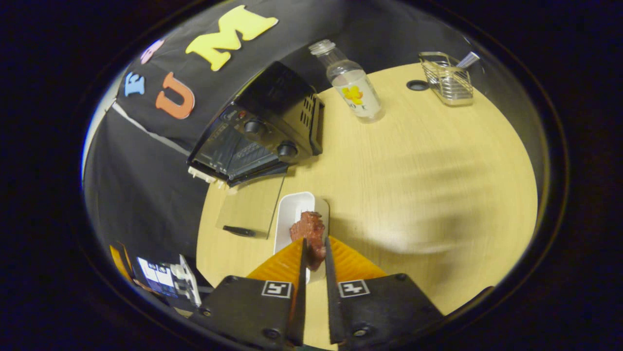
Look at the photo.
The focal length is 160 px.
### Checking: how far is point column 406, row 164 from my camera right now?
19.8 cm.

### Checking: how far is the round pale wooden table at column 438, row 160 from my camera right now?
16.6 cm.

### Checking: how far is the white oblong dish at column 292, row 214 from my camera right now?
25.4 cm.

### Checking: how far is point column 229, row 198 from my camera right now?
49.8 cm.

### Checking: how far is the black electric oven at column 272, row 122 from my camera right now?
21.5 cm.

